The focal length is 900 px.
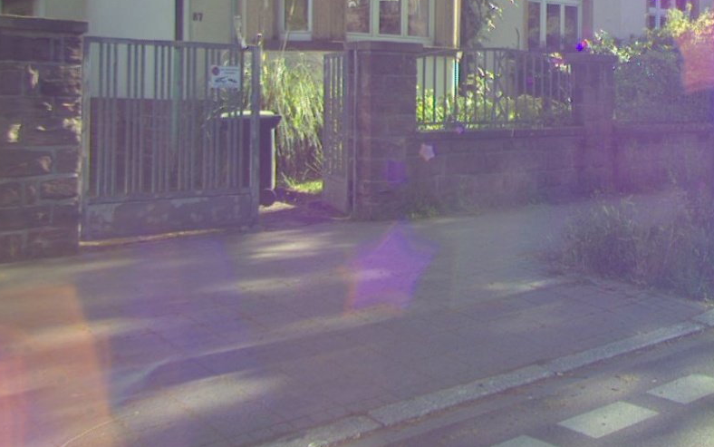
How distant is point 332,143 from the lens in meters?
10.2

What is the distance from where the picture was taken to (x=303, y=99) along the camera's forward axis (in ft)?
39.9

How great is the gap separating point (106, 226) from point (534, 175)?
4.96m

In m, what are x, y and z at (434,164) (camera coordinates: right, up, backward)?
(0.85, 0.61, -9.76)

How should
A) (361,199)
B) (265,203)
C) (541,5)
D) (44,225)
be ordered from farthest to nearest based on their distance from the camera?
(541,5) → (265,203) → (361,199) → (44,225)

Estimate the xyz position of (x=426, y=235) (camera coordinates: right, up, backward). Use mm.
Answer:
(648, -104, -8304)

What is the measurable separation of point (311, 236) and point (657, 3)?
1457 centimetres

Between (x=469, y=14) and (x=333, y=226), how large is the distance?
8653mm

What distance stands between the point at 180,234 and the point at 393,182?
2.26 metres

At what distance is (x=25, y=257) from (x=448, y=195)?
4346 millimetres

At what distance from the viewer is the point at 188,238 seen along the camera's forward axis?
8.17m

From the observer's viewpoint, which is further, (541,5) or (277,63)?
(541,5)

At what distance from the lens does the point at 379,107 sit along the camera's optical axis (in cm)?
926

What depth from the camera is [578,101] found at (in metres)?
11.2

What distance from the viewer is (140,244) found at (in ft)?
26.2

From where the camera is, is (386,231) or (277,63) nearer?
(386,231)

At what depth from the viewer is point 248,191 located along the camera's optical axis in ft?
28.7

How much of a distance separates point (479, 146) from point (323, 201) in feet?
6.39

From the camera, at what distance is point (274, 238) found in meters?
8.11

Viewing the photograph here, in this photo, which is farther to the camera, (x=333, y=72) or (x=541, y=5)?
(x=541, y=5)

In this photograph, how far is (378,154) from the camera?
30.6 feet

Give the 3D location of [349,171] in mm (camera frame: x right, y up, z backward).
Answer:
(-61, 517, -9514)

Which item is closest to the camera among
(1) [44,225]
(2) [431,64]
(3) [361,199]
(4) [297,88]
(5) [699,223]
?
(1) [44,225]
